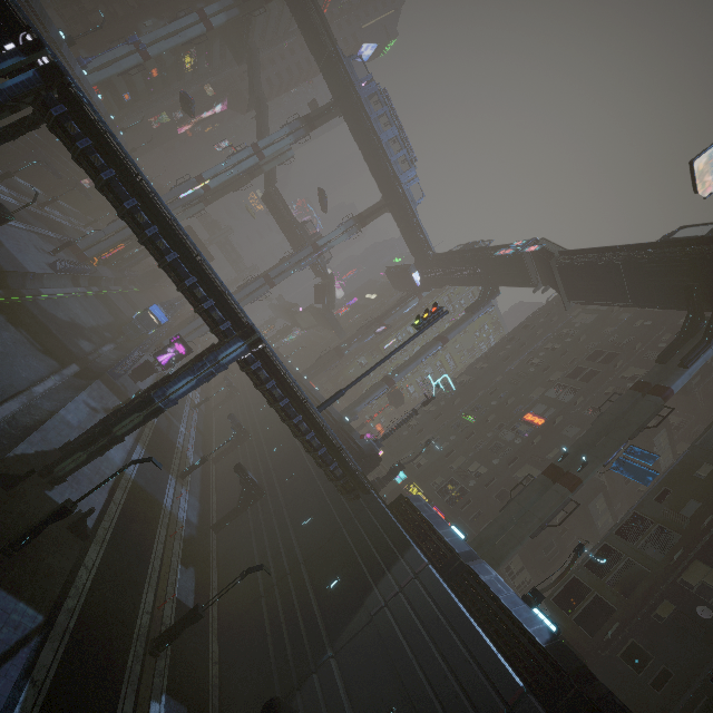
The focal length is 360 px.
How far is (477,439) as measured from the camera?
126ft

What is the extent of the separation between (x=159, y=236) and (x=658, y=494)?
110ft

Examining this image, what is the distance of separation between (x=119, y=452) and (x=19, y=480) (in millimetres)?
9737

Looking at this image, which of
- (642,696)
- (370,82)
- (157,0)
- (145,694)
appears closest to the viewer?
(145,694)

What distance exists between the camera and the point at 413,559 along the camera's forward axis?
18.0 metres

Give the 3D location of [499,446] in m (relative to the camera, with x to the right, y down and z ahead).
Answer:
(13.74, 8.61, 34.22)

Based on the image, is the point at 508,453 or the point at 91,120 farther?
the point at 508,453

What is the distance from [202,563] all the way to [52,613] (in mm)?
12009

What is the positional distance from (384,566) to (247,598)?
31.2 ft

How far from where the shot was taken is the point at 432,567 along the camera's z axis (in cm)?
1759

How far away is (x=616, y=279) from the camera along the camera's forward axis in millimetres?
29594

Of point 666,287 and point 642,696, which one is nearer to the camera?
point 642,696

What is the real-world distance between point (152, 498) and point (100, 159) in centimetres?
2013

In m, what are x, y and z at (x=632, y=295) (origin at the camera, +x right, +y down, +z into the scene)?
(22.72, -5.00, 29.38)

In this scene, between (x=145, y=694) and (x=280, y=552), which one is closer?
(x=145, y=694)

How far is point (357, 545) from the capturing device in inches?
809

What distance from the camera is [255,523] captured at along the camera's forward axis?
27.2 metres

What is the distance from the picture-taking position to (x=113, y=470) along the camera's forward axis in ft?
72.6

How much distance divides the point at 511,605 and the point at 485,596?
1.08m

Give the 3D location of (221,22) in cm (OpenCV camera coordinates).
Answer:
(-1751, -4317, 4612)

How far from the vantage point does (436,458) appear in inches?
1458

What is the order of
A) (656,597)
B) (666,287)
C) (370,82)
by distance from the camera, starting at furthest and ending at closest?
(370,82)
(666,287)
(656,597)

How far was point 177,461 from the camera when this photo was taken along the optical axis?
3153 centimetres
